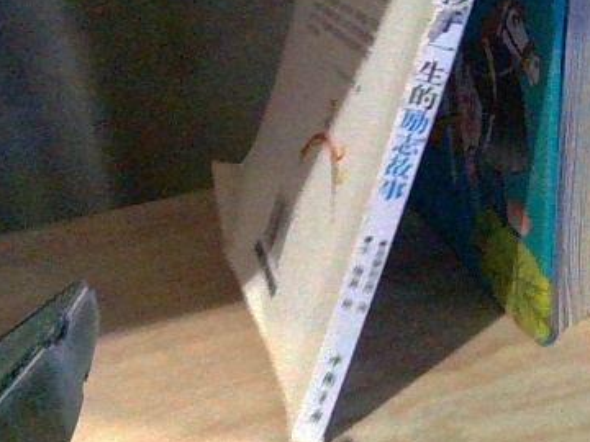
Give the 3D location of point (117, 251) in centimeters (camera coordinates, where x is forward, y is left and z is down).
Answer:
(32.9, 8.9, 1.5)

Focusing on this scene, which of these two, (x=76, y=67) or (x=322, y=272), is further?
(x=76, y=67)

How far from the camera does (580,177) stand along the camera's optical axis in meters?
0.19

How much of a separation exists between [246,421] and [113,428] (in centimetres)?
4.2

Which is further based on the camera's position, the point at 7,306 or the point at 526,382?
the point at 7,306

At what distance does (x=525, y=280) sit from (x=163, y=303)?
143mm

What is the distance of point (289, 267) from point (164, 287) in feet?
0.32

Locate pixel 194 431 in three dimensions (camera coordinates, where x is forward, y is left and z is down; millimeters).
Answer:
(201, 30, 63)

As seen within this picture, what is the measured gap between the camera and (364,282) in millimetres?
162

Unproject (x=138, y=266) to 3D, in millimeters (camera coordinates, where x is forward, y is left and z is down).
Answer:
(309, 73, 21)

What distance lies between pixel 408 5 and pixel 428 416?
0.12 m

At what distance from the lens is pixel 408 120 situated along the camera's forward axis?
0.473ft

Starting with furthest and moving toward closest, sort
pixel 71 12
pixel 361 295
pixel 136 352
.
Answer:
pixel 71 12
pixel 136 352
pixel 361 295

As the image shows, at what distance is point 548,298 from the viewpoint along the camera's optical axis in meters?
0.20

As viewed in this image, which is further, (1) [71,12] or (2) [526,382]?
(1) [71,12]

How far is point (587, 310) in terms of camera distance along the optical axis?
21.0cm

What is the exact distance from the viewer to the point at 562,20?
0.17 m

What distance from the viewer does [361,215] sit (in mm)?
156

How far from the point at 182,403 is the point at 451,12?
146 millimetres

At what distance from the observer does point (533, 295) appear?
0.681 feet

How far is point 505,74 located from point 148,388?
0.15 meters

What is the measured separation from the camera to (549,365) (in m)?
0.20

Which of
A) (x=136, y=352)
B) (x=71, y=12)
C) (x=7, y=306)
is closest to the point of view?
(x=136, y=352)
